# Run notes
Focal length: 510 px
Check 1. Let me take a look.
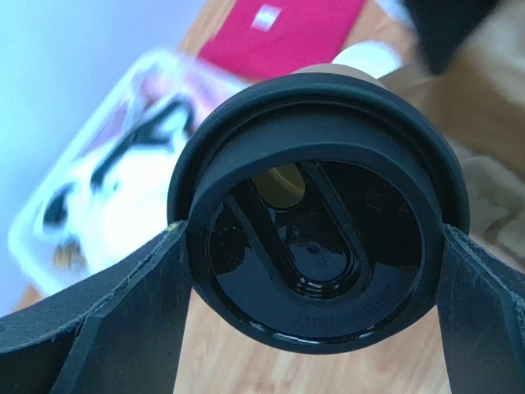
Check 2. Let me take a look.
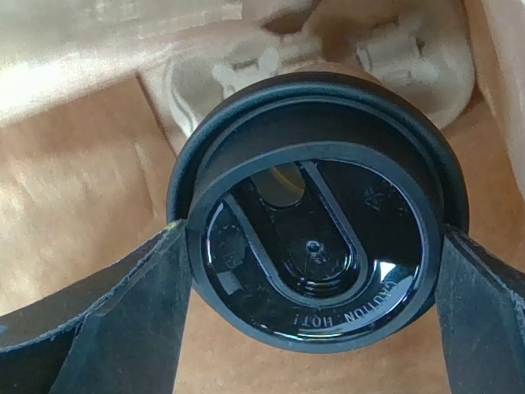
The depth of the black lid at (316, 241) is 0.142 metres.
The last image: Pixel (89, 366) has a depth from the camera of 0.084 metres.
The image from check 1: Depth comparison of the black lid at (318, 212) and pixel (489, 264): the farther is the black lid at (318, 212).
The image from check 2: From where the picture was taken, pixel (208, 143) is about 0.142 metres away.
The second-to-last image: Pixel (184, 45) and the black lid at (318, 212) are 0.808 metres apart.
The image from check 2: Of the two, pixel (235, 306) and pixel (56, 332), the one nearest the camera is pixel (56, 332).
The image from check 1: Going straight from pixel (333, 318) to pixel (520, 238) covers 0.476 metres.
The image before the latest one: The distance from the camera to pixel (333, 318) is 0.149 metres.
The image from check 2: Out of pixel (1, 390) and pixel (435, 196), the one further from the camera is pixel (435, 196).
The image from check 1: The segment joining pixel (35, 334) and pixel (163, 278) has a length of 0.045 metres.
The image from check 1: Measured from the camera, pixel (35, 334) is 0.076 metres away.
